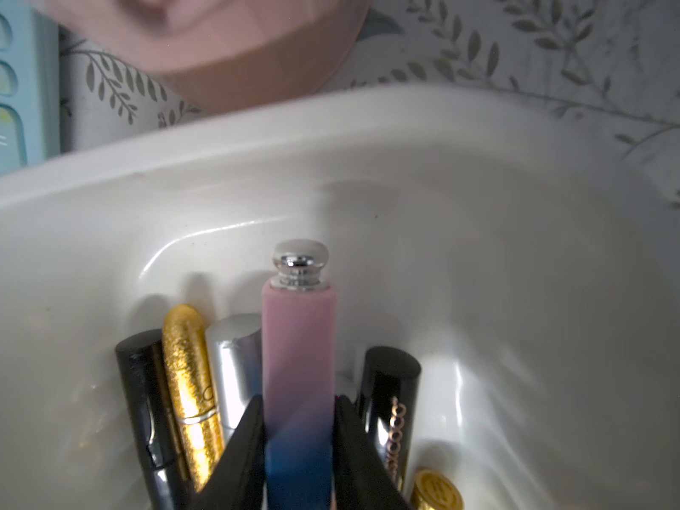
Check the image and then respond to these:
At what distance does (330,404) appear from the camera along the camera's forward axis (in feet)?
0.260

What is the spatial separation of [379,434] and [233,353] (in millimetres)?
57

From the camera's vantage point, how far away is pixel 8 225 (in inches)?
2.17

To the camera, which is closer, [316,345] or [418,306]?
[316,345]

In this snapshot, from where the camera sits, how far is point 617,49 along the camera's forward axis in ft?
0.328

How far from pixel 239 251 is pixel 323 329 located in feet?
0.168

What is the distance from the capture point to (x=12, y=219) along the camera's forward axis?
0.179ft

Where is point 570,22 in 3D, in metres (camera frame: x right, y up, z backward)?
(0.072, 0.068, -0.099)

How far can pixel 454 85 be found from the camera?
102 mm

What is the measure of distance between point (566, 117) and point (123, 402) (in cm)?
19.9

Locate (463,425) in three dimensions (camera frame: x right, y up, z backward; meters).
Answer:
(0.046, -0.061, -0.119)

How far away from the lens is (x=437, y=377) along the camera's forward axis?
0.113 metres

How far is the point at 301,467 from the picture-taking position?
0.079m

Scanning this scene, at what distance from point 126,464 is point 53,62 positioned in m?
0.155

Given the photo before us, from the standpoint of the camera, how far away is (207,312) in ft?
0.374

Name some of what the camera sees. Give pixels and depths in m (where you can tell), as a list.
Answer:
- storage box (437, 119)
- silver tube (234, 353): 0.097 m
- pink-to-blue lipstick (299, 336)
- black tube (387, 388): 0.101 m

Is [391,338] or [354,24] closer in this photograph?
[354,24]

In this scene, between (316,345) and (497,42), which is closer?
(316,345)
